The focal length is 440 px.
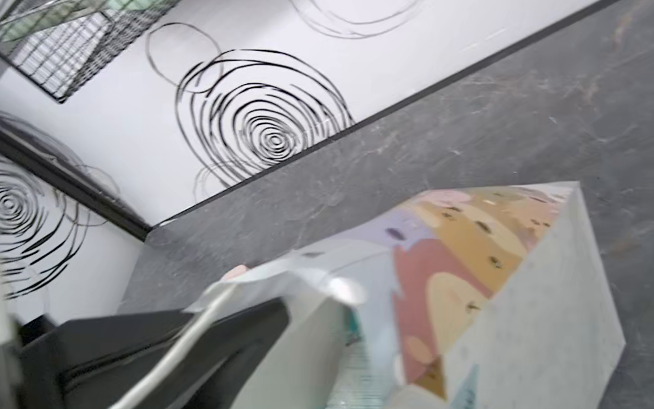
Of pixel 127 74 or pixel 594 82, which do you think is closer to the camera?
pixel 594 82

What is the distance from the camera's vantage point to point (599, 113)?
16.51 inches

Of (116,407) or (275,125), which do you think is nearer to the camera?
(116,407)

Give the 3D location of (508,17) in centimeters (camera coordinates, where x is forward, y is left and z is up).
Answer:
(54.7, -22.3, 21.5)

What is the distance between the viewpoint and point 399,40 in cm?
59.4

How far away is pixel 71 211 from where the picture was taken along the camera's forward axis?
0.893 m

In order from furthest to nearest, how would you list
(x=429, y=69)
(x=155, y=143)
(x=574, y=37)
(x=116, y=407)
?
(x=155, y=143)
(x=429, y=69)
(x=574, y=37)
(x=116, y=407)

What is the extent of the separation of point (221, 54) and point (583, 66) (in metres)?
0.474

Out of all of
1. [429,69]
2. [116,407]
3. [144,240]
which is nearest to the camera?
[116,407]

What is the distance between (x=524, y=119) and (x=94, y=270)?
33.12 inches

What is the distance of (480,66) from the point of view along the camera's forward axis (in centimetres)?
57.9

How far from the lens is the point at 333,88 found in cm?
66.7

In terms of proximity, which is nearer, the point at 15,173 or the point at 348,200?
the point at 348,200

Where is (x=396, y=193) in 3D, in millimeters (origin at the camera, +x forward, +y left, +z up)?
(531, -84, 12)

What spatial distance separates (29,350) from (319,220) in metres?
0.466

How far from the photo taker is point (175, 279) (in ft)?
2.493

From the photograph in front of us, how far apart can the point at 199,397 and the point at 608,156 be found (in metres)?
0.387

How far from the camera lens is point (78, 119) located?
806 mm

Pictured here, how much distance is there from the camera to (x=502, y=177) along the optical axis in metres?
0.449

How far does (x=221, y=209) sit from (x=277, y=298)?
0.640 metres

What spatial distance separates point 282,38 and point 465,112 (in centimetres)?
27.3

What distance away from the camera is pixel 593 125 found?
0.416 metres

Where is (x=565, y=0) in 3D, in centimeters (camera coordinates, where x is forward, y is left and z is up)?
(52.1, -27.8, 22.3)
